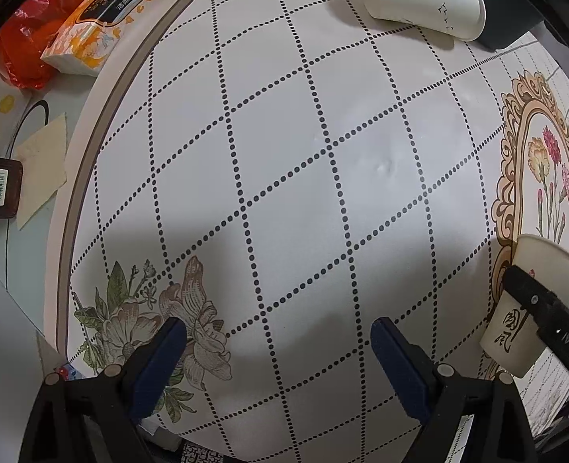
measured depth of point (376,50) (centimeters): 13.9
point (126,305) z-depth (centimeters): 14.9
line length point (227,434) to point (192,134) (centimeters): 23.3
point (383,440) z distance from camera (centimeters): 14.4
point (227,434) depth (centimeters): 14.8
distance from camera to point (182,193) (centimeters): 14.7
